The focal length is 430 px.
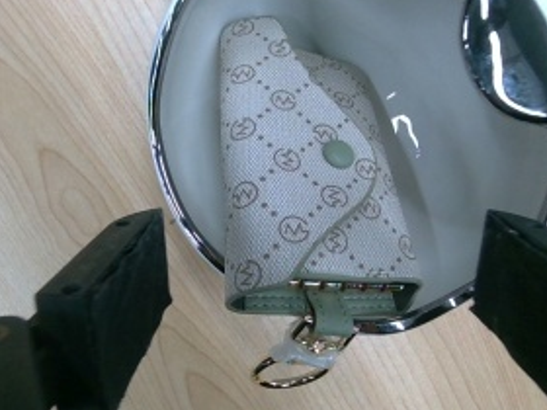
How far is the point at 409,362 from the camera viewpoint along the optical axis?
231 mm

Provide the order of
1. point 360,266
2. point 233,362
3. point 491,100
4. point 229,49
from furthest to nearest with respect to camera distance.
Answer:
point 233,362, point 229,49, point 360,266, point 491,100

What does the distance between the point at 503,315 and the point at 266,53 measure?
0.362 feet

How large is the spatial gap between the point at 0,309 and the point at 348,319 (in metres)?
0.160

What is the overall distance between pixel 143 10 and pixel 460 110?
0.471 feet

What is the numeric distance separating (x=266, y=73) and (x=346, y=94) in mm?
34

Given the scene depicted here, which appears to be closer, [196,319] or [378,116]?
[378,116]

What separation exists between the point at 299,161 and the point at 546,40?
69 mm

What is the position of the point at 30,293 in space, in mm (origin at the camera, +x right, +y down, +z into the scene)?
(-110, 40, 194)

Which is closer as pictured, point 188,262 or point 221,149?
point 221,149

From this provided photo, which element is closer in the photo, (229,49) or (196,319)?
(229,49)

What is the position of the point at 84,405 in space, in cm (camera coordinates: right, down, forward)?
(-3.0, 3.2, 6.8)

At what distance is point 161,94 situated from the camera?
12.6 centimetres

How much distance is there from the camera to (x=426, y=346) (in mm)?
232

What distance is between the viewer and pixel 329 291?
126 mm

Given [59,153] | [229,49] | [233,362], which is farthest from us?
[233,362]

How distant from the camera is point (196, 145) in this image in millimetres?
146

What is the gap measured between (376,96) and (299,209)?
0.246ft

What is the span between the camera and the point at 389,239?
0.131m

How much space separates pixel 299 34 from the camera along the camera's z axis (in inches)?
6.58

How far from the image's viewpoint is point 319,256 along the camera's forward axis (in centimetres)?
12.0

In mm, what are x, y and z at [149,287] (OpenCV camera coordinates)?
(-25, 17, 87)

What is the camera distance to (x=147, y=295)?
85 millimetres
